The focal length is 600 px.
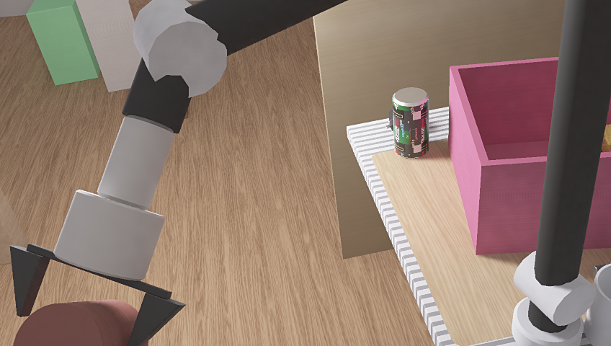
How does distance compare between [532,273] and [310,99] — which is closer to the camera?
[532,273]

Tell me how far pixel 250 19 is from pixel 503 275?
0.59 meters

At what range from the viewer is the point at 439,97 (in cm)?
153.9

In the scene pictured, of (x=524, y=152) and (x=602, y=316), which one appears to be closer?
(x=602, y=316)

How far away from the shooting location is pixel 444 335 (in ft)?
2.65

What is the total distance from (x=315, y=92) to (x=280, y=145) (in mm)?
422

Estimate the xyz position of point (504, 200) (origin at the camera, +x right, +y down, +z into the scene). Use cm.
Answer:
(28.3, 4.0, 85.3)

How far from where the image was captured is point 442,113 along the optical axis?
125.5cm

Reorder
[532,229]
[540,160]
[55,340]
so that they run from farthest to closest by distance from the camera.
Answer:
[532,229] > [540,160] > [55,340]

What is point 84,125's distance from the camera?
2.69 meters

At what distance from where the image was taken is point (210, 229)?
2.00m

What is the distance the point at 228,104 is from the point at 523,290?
2.08 meters

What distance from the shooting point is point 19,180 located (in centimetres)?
239.2

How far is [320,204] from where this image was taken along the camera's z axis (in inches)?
80.26

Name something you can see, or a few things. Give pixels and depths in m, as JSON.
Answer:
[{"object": "can", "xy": [411, 122], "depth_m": 1.087}]

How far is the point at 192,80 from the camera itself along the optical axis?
1.605ft

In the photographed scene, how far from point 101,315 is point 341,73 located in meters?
1.09

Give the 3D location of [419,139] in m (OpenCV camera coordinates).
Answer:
(0.212, -0.062, 1.110)
